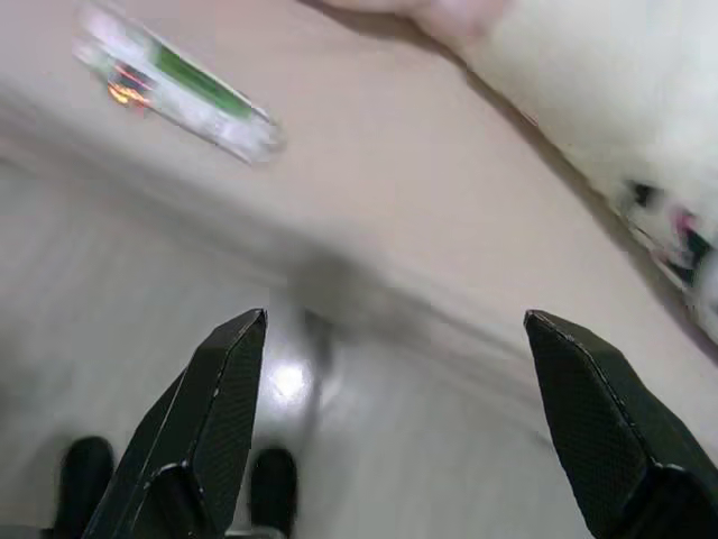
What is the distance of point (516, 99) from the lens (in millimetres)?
251

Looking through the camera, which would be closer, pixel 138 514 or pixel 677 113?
pixel 138 514

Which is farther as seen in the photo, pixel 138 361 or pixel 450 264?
pixel 138 361

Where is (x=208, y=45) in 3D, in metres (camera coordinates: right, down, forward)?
(-0.091, -0.130, 0.274)

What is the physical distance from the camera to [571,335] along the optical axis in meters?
0.09

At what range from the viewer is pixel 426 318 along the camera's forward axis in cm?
27.5

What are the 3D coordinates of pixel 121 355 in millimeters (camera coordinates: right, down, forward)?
(-329, 130, 627)

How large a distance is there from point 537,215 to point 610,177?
5.3 centimetres

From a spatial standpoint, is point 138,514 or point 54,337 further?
point 54,337

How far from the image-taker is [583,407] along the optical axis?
83 mm

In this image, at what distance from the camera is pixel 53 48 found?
0.26m

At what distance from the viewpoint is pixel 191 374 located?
0.08 meters

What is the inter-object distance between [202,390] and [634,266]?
28.6 cm

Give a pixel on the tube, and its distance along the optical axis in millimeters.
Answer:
(178,84), 266 millimeters

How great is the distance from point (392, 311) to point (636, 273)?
155 mm

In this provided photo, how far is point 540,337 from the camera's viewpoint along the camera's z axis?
0.11 meters

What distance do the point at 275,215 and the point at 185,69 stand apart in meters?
0.10

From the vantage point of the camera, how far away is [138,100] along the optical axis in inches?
10.30
